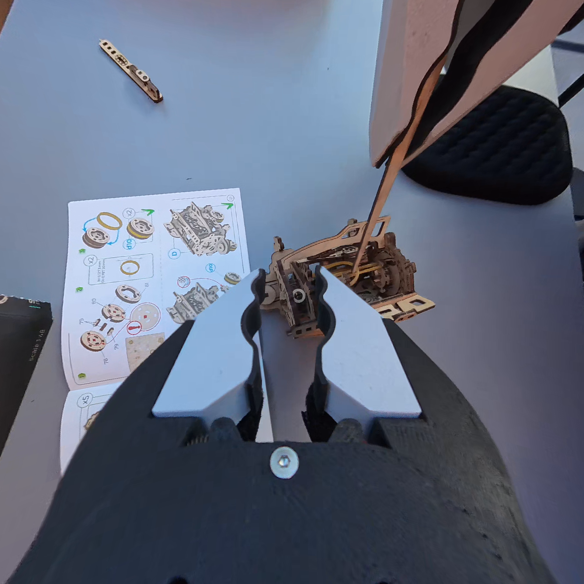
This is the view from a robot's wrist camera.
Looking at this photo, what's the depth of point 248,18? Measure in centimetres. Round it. 26 centimetres
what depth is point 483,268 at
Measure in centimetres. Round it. 24 centimetres
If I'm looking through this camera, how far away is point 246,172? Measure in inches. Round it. 9 inches
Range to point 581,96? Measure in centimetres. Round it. 130 centimetres
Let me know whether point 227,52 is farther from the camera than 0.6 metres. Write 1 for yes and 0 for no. 0
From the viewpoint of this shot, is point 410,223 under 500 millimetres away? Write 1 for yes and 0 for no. 1
